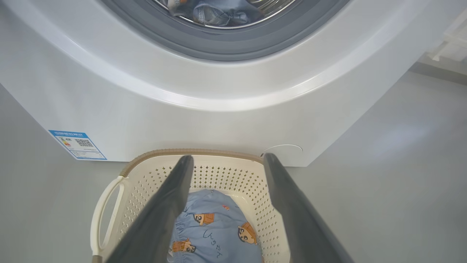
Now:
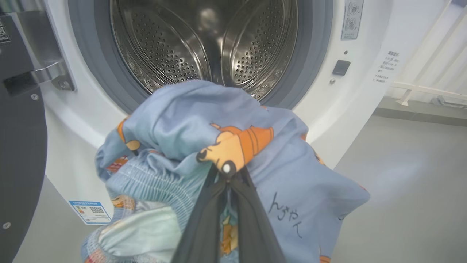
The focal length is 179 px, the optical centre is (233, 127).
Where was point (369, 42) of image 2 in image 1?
out of view
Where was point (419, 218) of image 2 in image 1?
[431, 177]
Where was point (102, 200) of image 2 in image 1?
[88, 132]
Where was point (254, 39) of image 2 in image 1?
out of view
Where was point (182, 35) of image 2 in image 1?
out of view
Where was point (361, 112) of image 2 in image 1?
[434, 31]
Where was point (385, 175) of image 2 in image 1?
[402, 131]
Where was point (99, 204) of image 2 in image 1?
[85, 135]
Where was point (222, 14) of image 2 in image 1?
out of view
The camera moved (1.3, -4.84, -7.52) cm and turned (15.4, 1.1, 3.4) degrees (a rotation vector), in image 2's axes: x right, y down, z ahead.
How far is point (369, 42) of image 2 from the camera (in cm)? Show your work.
Match in image 1: out of view, so can't triangulate
Depth ≈ 25.0 cm
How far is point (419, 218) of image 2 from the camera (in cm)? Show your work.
Match in image 1: (431, 177)
Lens distortion: too large to triangulate
Depth ≈ 61.1 cm
